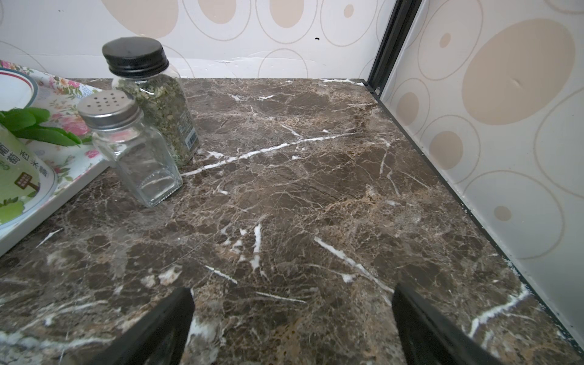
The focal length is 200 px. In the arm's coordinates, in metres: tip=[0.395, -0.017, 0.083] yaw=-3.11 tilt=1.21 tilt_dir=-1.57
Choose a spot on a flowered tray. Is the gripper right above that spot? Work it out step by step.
Flowered tray: pixel (63, 92)
Where the gripper would land: (281, 326)
Offset right in the image ≈ -0.306 m
Offset up in the image ≈ 0.248 m
Image right, in the arm's axes = (cos(yaw), sin(yaw)) = (cos(-3.11), sin(-3.11)) = (-1.000, -0.032)
Image up, in the arm's axes = (-sin(yaw), cos(yaw)) = (0.032, -1.000)
Move = offset right * image right + offset up * image up = -0.306 * (-1.000, -0.032) + 0.248 * (0.032, -1.000) = (0.314, -0.238) m
Goal = tip + move = (0.395, -0.017) + (0.314, -0.238) = (0.709, -0.255) m
Length of the move = sqrt(0.314^2 + (-0.238)^2) = 0.394 m
Lined up (within 0.02 m)? 0.394 >= 0.02, so no
